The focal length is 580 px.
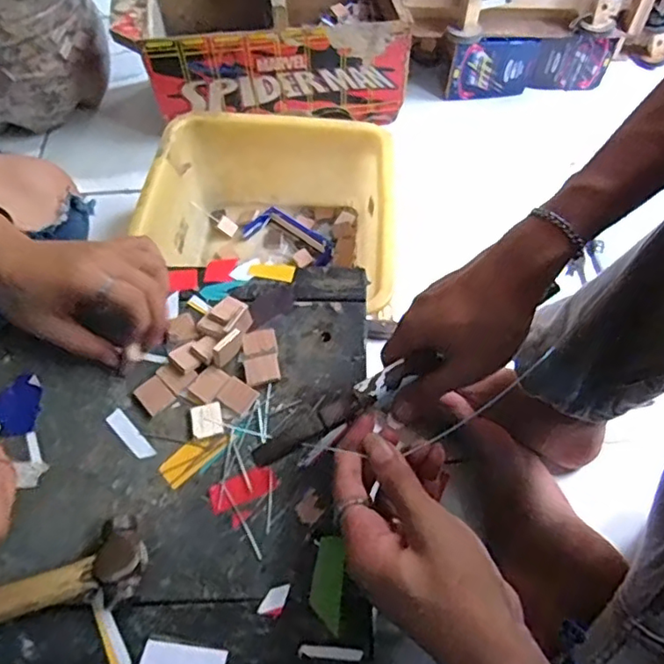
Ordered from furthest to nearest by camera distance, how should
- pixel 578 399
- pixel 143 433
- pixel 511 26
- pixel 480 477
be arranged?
1. pixel 511 26
2. pixel 480 477
3. pixel 578 399
4. pixel 143 433

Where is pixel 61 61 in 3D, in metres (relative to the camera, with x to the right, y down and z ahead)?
(-0.347, -0.353, 0.739)

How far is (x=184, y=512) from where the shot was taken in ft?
1.322

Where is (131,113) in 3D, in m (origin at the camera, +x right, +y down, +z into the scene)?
(-0.309, -0.345, 0.894)

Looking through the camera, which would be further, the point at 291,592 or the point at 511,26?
the point at 511,26

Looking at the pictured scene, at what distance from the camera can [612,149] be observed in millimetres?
303

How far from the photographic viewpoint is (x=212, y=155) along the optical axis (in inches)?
28.49

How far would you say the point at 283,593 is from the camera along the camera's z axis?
37.9 cm

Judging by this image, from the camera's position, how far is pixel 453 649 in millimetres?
307

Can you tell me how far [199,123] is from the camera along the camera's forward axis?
687mm

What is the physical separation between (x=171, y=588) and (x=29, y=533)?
0.096m

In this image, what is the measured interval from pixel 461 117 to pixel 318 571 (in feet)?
3.074

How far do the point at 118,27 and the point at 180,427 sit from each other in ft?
1.719

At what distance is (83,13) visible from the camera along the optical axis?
74.5cm

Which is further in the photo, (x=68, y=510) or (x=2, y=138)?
(x=2, y=138)

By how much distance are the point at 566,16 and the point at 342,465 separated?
758 mm

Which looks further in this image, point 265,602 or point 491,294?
point 265,602

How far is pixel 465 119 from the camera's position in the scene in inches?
42.59

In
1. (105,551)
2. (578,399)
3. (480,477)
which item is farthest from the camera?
(480,477)

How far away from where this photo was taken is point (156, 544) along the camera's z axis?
1.291 ft

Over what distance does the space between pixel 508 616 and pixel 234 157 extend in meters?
0.594

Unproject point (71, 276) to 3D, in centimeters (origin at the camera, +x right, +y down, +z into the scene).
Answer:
(-16.9, -4.1, 40.0)

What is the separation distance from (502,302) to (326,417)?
0.132 m
